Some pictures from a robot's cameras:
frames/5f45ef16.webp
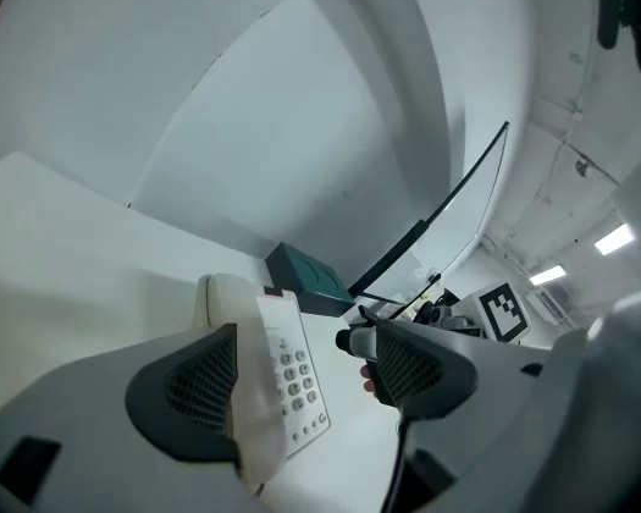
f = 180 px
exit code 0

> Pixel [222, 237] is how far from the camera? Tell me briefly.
The camera is 519 mm from pixel [222, 237].
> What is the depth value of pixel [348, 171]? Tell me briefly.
That's 572 mm.
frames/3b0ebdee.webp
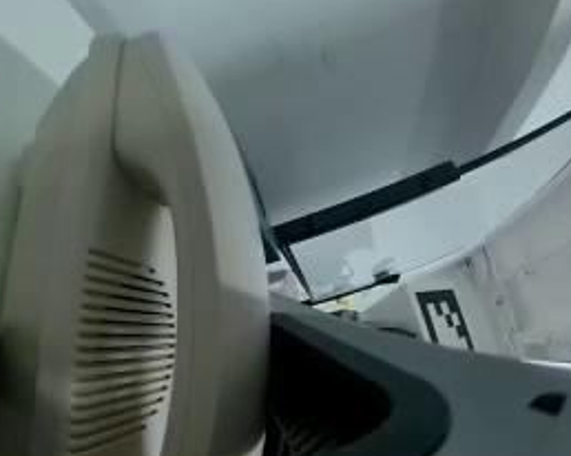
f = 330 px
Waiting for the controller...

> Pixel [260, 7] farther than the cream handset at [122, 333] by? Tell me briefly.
About 373 mm.
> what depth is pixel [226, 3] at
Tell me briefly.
423 mm, roughly.
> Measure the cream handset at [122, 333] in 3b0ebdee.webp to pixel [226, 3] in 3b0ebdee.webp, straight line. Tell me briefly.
They're about 496 mm apart.
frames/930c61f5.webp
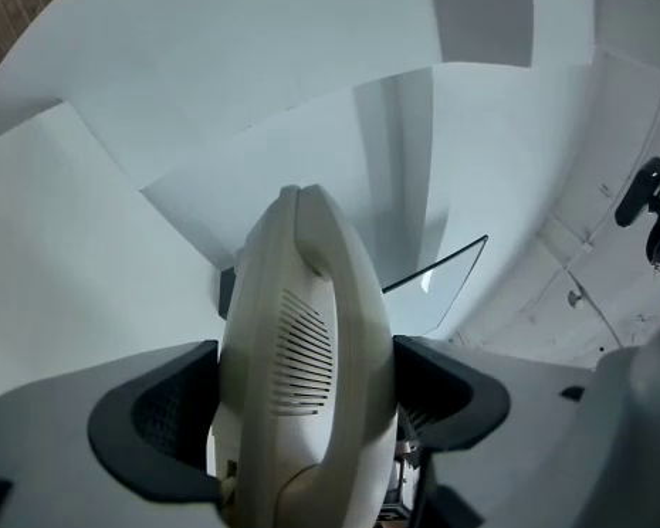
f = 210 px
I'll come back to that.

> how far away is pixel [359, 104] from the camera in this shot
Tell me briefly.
It's about 485 mm away.
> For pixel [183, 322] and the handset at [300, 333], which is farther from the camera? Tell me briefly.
Pixel [183, 322] is the farther one.
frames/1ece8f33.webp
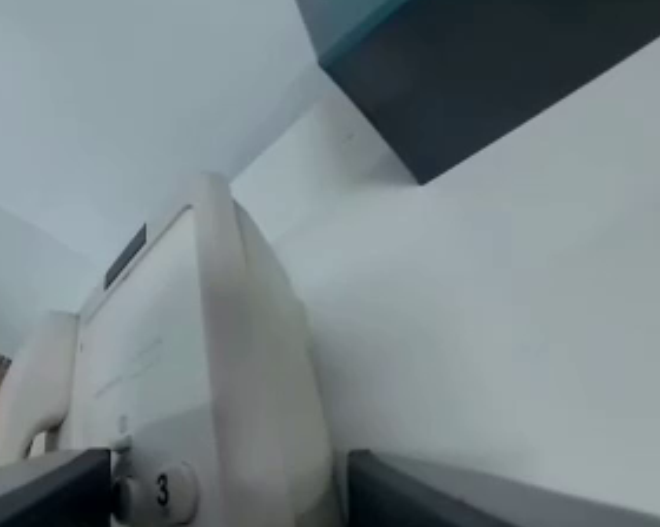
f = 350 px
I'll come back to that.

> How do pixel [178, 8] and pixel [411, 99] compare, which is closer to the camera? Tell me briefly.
The closer one is pixel [411, 99].
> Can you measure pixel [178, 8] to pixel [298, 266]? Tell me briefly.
Approximately 246 mm.
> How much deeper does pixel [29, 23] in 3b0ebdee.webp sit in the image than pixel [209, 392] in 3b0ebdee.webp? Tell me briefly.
By about 75 mm.
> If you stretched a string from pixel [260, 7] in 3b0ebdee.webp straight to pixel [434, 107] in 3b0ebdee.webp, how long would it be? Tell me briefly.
Best guess: 610 mm.
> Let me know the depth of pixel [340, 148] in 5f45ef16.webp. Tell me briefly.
That's 498 mm.
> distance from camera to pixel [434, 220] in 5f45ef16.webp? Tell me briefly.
The camera is 468 mm from pixel [434, 220] in 5f45ef16.webp.
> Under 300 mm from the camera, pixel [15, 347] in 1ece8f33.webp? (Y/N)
N
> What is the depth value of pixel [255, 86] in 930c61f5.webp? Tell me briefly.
Depth: 261 mm.
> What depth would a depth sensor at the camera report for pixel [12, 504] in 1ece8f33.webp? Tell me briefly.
Roughly 38 mm.
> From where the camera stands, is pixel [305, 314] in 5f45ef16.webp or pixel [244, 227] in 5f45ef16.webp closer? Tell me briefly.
Pixel [305, 314] in 5f45ef16.webp, it seems.
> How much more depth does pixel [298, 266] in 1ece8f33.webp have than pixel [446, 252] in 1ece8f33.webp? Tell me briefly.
Pixel [298, 266] in 1ece8f33.webp sits 48 mm further back.
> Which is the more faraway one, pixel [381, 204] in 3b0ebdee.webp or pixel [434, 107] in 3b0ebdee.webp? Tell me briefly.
Pixel [434, 107] in 3b0ebdee.webp, it's more distant.
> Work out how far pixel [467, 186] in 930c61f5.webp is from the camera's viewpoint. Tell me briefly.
Its depth is about 647 mm.
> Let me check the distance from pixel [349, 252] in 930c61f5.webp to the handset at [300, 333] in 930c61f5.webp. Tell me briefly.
Roughly 40 mm in a straight line.
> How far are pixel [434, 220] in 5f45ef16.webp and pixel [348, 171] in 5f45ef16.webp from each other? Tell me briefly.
approx 308 mm
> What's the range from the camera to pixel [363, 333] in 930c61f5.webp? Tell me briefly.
About 76 mm.
